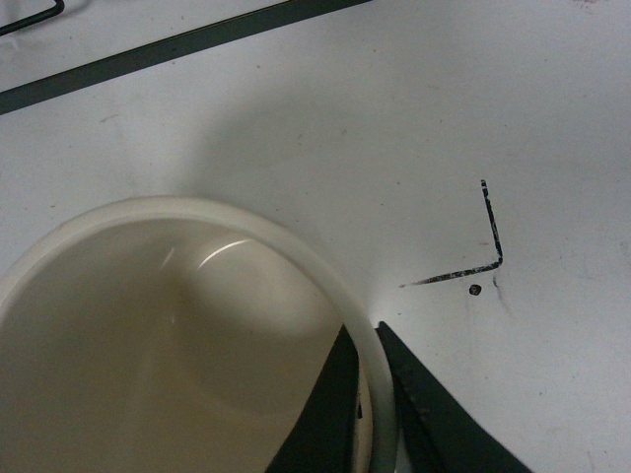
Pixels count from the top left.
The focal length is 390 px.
Quick one: depth of the spot at (545, 23) in centimeters? Use a full sentence. Seen from the camera, the spot at (545, 23) lies at a depth of 15.4 centimetres.
camera to the spot at (402, 86) distance pls
Measure in centimeters. Use a full sentence. The spot at (402, 86) lies at roughly 16.2 centimetres from the camera.
How distant is the cup at (178, 336) from the spot at (545, 23) in centimeters? Reply in plain English. Straight-line distance, the spot at (545, 23) to the cup at (178, 336): 19.0 centimetres.
Could you estimate how far the cup at (178, 336) is from the camera in centimeters? Use a full sentence. The estimated depth of the cup at (178, 336) from the camera is 15.1 centimetres.
Is it the spot at (579, 354) or the spot at (40, 250) that's closer to the camera? Use a full sentence. In this photo, of the spot at (579, 354) and the spot at (40, 250), the one closer to the camera is the spot at (40, 250).
Tell me how far into the scene the spot at (599, 52) sits, measured from the camera. Measure in centimeters. Use a full sentence. The spot at (599, 52) appears at a camera distance of 15.2 centimetres.
i need the depth for the spot at (590, 277)
Measure in centimeters. Use a full sentence. The spot at (590, 277) sits 15.2 centimetres from the camera.
Does the spot at (217, 78) fall at a range of less than 20 centimetres from the camera? yep
